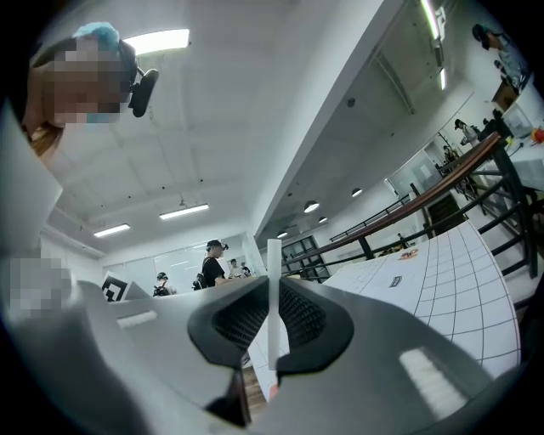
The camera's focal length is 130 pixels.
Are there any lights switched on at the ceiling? Yes, several ceiling lights are glowing.
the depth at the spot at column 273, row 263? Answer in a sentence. From the lens, the spot at column 273, row 263 is about 0.11 m away.
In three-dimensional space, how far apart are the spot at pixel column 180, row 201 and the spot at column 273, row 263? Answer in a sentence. The straight-line distance between the spot at pixel column 180, row 201 and the spot at column 273, row 263 is 3.76 m.
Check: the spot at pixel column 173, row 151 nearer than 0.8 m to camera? No
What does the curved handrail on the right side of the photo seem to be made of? The handrail looks like it is made of brown wood.
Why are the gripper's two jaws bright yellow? They aren't yellow; they're black.
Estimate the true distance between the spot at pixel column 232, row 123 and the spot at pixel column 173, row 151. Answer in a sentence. The distance separating the spot at pixel column 232, row 123 and the spot at pixel column 173, row 151 is roughly 1.21 m.
